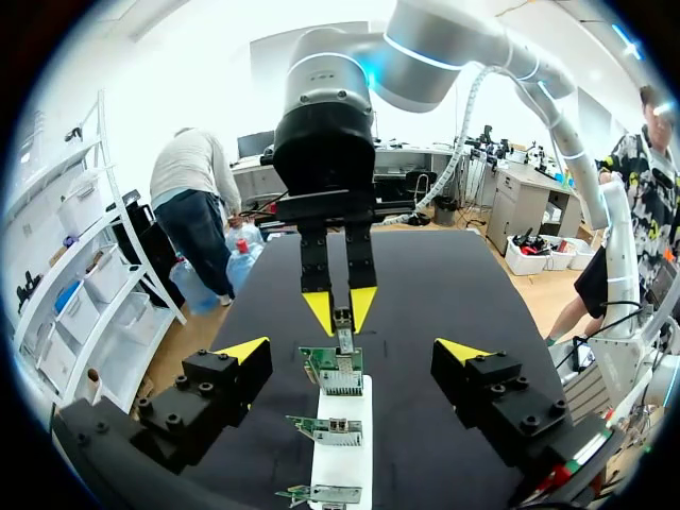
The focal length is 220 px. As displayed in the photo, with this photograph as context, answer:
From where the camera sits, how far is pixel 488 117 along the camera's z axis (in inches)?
82.21

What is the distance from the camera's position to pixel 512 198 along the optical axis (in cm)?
147.7

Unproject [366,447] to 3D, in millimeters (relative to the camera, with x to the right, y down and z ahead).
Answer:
(21, 258, 226)

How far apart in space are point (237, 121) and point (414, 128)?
97.00 inches

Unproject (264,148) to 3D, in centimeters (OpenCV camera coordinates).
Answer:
(-120.7, -156.2, 268.5)

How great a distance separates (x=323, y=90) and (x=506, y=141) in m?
2.222

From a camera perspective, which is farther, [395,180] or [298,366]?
[395,180]

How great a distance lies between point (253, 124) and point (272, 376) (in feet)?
10.804

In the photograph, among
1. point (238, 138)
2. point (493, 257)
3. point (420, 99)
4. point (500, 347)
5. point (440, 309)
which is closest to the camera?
point (420, 99)

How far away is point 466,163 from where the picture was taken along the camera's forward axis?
88.05 inches

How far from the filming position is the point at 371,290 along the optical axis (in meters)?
0.168

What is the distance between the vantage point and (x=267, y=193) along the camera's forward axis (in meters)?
3.063

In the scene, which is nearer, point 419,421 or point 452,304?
point 419,421

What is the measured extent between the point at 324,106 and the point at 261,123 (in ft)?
10.711

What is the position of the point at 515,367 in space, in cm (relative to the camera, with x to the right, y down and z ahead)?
(6.5, 4.2, 6.3)

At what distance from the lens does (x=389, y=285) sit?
0.500 meters

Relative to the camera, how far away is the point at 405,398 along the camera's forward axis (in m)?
0.288

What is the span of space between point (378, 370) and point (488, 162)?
7.057ft

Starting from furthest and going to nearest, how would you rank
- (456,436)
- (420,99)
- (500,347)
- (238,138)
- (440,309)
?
(238,138)
(440,309)
(500,347)
(456,436)
(420,99)

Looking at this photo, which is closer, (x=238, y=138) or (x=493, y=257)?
(x=493, y=257)

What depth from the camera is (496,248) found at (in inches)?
72.51

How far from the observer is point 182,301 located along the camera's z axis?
1.488 metres

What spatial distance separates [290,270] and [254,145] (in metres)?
2.923
